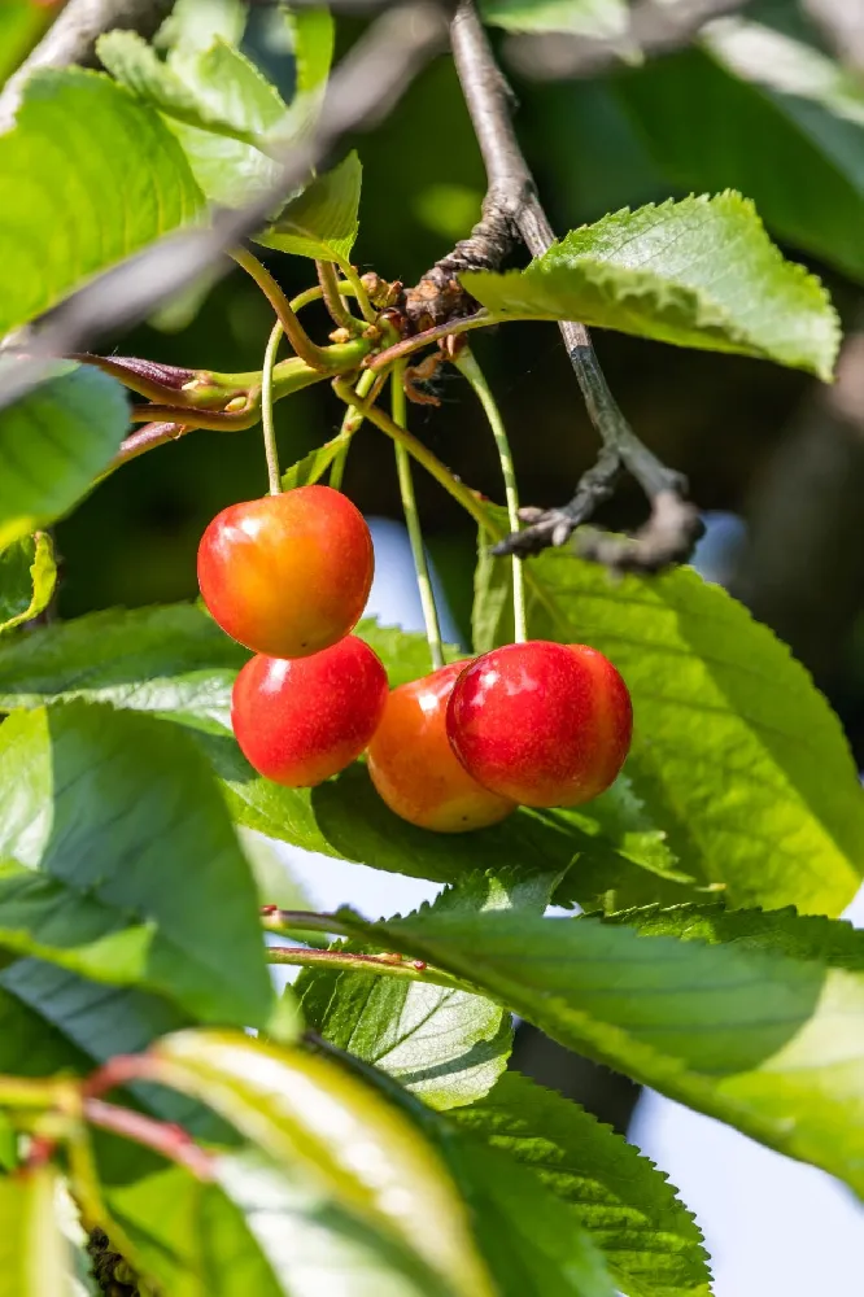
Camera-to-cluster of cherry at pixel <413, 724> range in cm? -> 32.5 cm
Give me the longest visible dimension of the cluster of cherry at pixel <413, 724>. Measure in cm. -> 5.7 cm
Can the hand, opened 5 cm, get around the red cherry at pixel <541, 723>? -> Yes
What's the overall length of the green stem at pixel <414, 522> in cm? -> 4.2 cm
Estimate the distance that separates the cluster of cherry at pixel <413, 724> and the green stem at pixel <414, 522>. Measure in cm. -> 3.3 cm
